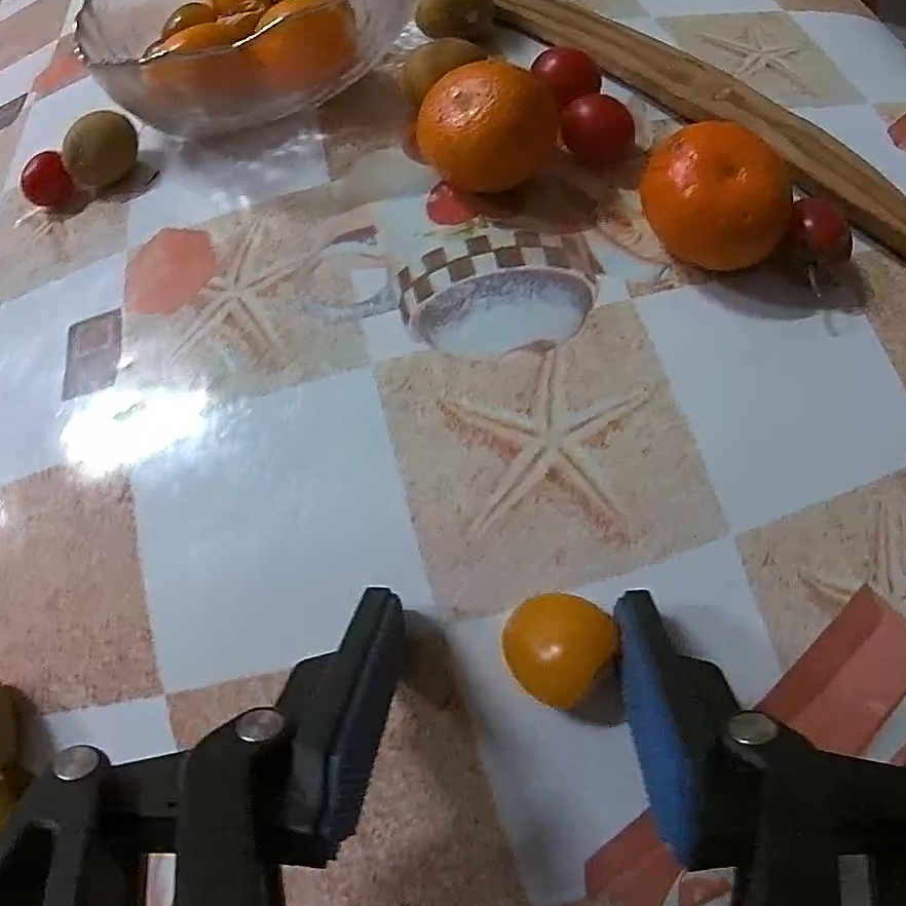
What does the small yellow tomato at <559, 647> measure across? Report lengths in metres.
0.020 metres.
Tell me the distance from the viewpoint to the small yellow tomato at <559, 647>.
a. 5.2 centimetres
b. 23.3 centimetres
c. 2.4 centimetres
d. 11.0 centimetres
d.
